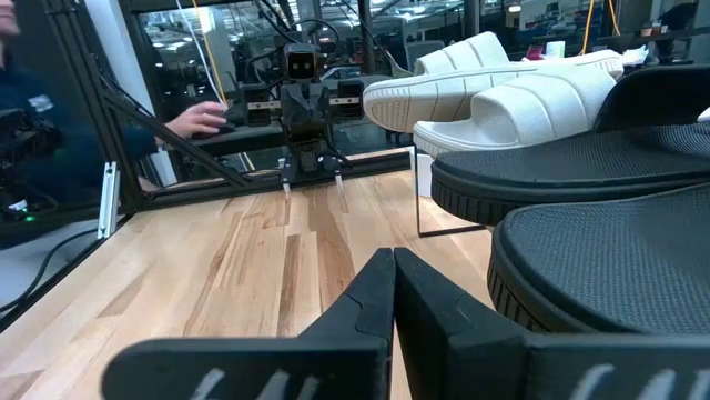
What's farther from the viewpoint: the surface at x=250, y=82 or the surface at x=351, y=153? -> the surface at x=351, y=153
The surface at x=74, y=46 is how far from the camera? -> roughly 23.8 inches
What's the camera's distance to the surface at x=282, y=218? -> roughly 24.3 inches
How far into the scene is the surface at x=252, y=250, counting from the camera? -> roughly 20.5 inches
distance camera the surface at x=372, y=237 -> roughly 20.4 inches
